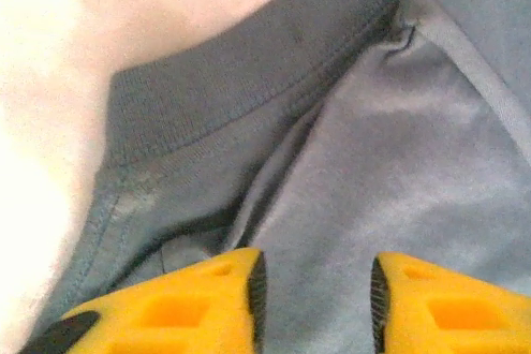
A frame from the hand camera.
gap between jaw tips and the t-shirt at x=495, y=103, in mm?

88 millimeters.

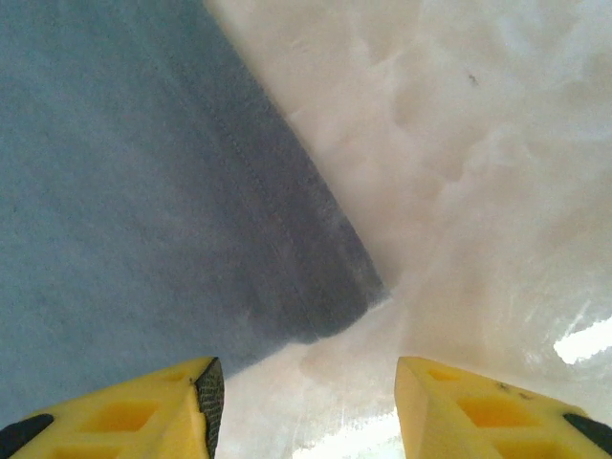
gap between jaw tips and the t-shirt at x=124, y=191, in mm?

81 millimeters.

